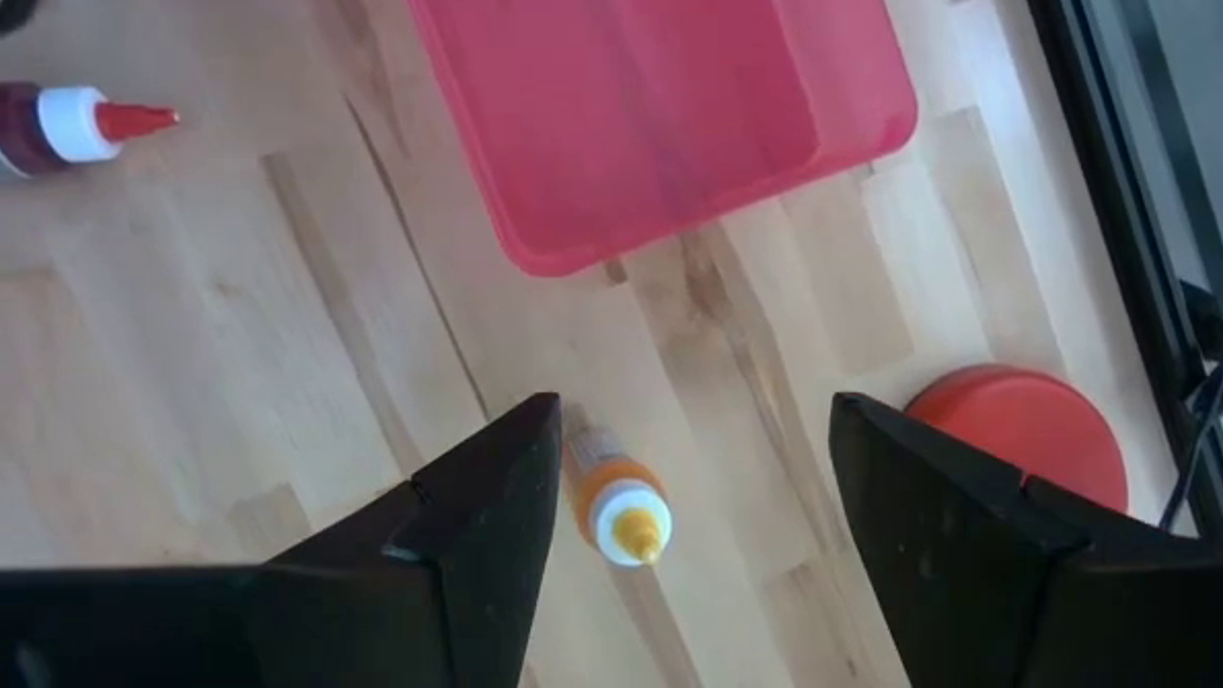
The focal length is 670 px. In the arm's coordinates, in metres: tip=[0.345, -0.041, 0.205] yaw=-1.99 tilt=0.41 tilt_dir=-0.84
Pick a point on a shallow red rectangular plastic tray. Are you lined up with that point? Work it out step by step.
Shallow red rectangular plastic tray: pixel (673, 81)
Going straight down, the gripper lands at: (591, 366)
Gap right in the picture ≈ 0.039 m
Gap up in the picture ≈ 0.140 m
Picture right, in the arm's axes = (cos(yaw), sin(yaw)) = (cos(-1.99), sin(-1.99)) = (-0.407, -0.913)
Picture up, in the arm's axes = (-sin(yaw), cos(yaw)) = (0.913, -0.407)
Move = gap right × picture right + gap up × picture up = 0.039 × (-0.407, -0.913) + 0.140 × (0.913, -0.407) = (0.112, -0.093) m
New position = tip + move = (0.345, -0.041) + (0.112, -0.093) = (0.457, -0.134) m
Length of the move = √(0.112² + (-0.093)²) = 0.146 m
Lined up (within 0.02 m)? 0.146 ≥ 0.02, so no
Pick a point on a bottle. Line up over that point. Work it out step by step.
Bottle: pixel (621, 510)
Going straight down, the gripper lands at: (591, 366)
Gap right in the picture ≈ 0.002 m
Gap up in the picture ≈ -0.044 m
Picture right, in the arm's axes = (cos(yaw), sin(yaw)) = (cos(-1.99), sin(-1.99)) = (-0.407, -0.913)
Picture up, in the arm's axes = (-sin(yaw), cos(yaw)) = (0.913, -0.407)
Move = gap right × picture right + gap up × picture up = 0.002 × (-0.407, -0.913) + (-0.044) × (0.913, -0.407) = (-0.041, 0.016) m
New position = tip + move = (0.345, -0.041) + (-0.041, 0.016) = (0.304, -0.025) m
Length of the move = √((-0.041)² + 0.016²) = 0.044 m
Lined up before moving (within 0.02 m)? 0.044 ≥ 0.02, so no
